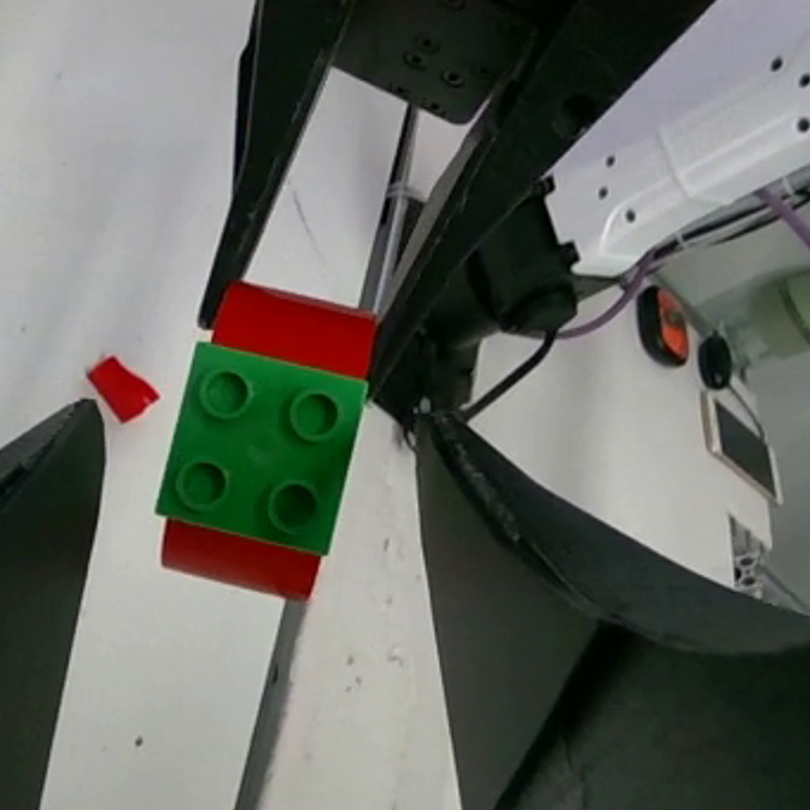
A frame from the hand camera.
Looking at the picture, what's the actual width of the green brick near <262, 450>? A rough figure will do.
Approx. 30 millimeters.
Length of the straight line joining the green brick near <262, 450> and the small square red plastic brick near <124, 390>? A rough figure will do.
Approx. 315 millimeters.
Give me the depth of the green brick near <262, 450>. A rough figure will do.
Approx. 162 millimeters.
